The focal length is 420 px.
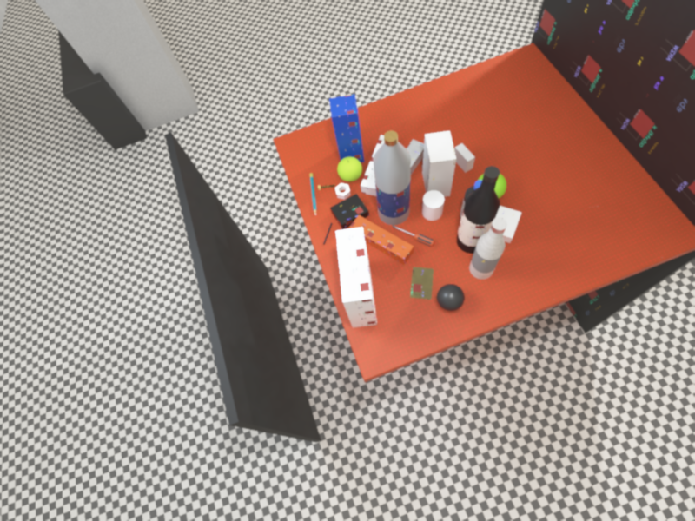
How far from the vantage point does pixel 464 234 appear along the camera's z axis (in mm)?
1052

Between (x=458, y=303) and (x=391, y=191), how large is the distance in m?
0.313

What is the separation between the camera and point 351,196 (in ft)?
3.943

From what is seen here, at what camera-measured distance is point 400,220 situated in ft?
3.823

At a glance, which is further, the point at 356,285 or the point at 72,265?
the point at 72,265

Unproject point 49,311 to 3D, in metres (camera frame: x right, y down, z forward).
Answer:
(-1.498, 0.255, 2.129)

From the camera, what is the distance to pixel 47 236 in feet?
7.647

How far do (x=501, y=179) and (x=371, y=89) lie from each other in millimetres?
1625

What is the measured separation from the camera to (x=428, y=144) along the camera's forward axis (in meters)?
1.077

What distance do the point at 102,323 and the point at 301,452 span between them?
1.167 metres

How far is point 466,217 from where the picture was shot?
0.986m

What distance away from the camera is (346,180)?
1.228 meters

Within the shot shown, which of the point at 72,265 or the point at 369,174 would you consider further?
the point at 72,265

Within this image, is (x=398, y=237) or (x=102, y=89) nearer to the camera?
(x=398, y=237)

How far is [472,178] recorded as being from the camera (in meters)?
1.213

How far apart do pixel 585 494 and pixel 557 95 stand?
139.3 cm

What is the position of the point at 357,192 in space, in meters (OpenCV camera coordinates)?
(0.029, -0.199, 1.239)
